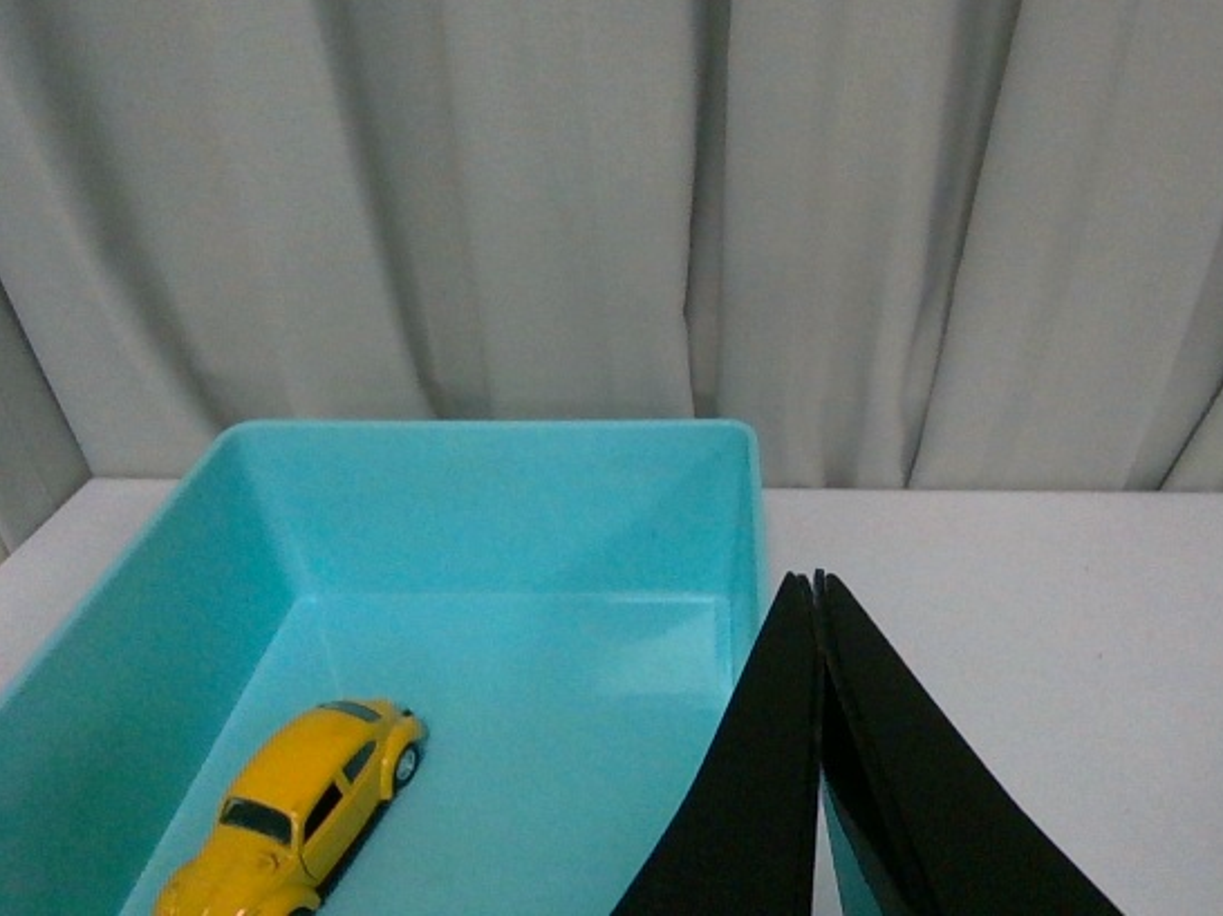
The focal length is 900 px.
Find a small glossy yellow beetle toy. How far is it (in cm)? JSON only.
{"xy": [294, 811], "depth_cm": 30.3}
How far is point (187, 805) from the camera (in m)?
0.352
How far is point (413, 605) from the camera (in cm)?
44.8
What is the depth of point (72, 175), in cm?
41.9
